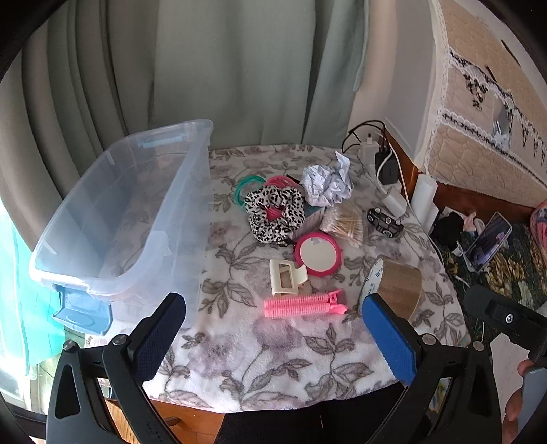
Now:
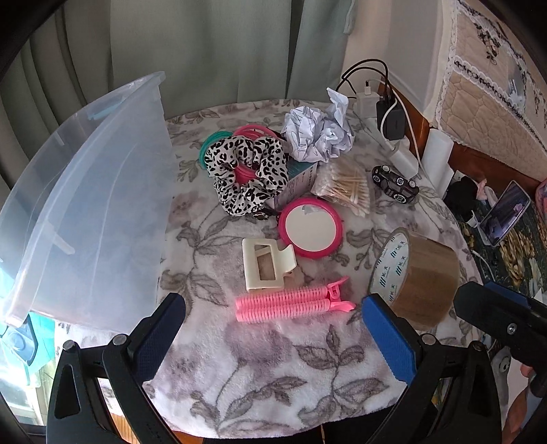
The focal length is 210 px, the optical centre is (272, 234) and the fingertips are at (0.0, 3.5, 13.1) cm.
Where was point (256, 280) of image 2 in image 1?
[279, 287]
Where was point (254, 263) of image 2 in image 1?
[278, 276]
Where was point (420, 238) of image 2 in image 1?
[396, 263]
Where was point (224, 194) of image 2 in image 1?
[257, 226]
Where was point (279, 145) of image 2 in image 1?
[300, 194]
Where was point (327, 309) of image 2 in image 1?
[327, 310]
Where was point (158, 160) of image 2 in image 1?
[199, 193]
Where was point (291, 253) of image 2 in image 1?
[304, 271]
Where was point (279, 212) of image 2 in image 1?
[295, 242]
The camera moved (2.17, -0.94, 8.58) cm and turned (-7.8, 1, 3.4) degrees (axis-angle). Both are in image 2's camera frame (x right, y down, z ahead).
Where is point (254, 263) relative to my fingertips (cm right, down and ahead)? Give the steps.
Match in image 1: (278, 276)
Lens distortion: small
Corrected for the turn = (278, 276) rotated by (7.8, -1, -3.4) degrees = (276, 247)
Parallax in x = 276 - 254 = 22 px
Pixels from centre = 276 - 272 = 4 px
Depth = (focal length * move right - pixels from centre * move ahead) / parallax = (210 * 2.17 - 4 * 8.58) / 22 = (455.7 - 34.32) / 22 = 421.38 / 22 = 19.2 cm
Right of the camera = (x - centre x) * depth / focal length = (254 - 272) * 19.2 / 210 = -1.6 cm
Down from the camera = (y - centre y) * depth / focal length = (263 - 234) * 19.2 / 210 = 2.7 cm
From the fingertips = (right, down, depth) - fingertips = (-1.6, 2.7, 19.2) - (0.0, 3.5, 13.1) = (-1.6, -0.8, 6.1) cm
Between the fingers? no
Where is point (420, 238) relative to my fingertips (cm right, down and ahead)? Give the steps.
Match in image 1: (396, 263)
Lens distortion: too large to triangulate
Depth ≈ 14.0 cm
Right of the camera ≈ 12.1 cm
Down from the camera ≈ 0.3 cm
From the fingertips = (right, down, depth) - fingertips = (12.1, 0.3, 14.0) - (0.0, 3.5, 13.1) = (12.1, -3.2, 0.9) cm
Between the fingers? no
